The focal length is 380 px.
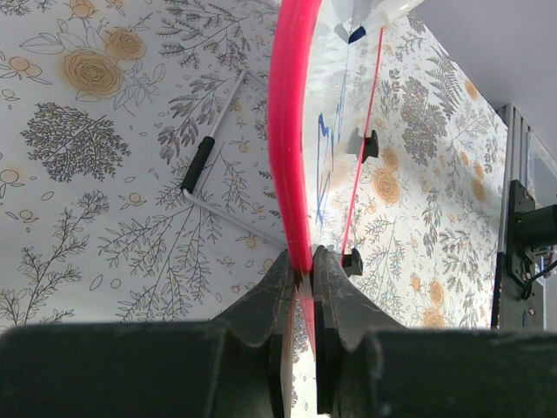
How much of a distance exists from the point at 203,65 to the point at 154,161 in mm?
111

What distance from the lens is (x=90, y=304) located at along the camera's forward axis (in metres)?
0.246

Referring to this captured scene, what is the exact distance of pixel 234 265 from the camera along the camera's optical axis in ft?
1.003

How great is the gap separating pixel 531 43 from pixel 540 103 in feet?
0.453

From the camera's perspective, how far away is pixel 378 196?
16.75 inches

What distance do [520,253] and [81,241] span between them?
0.599 meters

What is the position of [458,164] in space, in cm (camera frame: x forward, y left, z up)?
(55.1, -27.7, 6.9)

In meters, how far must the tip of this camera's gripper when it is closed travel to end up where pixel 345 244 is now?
0.232

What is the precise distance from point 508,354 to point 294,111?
5.2 centimetres

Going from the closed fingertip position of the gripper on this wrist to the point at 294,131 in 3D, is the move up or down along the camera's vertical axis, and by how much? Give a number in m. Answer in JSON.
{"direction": "up", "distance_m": 0.035}

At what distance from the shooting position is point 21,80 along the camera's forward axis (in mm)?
266

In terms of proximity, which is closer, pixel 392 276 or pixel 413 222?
pixel 392 276

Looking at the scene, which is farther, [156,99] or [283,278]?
[156,99]

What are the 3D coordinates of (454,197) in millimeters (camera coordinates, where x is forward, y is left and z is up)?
(517, -254, 17)

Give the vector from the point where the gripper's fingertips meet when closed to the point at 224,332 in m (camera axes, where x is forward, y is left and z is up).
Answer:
(-0.114, 0.017, 0.009)

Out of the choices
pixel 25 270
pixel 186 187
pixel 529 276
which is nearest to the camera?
pixel 25 270

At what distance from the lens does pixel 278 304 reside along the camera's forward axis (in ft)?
0.285

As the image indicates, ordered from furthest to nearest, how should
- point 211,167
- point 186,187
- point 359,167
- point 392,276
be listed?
point 359,167 > point 392,276 > point 211,167 > point 186,187

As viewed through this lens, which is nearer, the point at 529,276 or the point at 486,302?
the point at 486,302

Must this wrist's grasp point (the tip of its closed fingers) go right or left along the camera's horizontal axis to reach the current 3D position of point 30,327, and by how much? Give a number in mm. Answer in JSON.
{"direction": "left", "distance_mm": 35}

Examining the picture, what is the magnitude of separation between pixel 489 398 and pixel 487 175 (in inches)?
26.02

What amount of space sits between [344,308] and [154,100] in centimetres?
27.9

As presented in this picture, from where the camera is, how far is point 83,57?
0.962ft

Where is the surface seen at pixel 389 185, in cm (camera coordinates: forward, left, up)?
(44.4, -13.5, 2.9)

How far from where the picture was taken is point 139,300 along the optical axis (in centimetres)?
26.1

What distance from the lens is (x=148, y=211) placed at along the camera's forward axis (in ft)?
0.929

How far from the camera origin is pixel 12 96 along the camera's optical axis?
0.260 meters
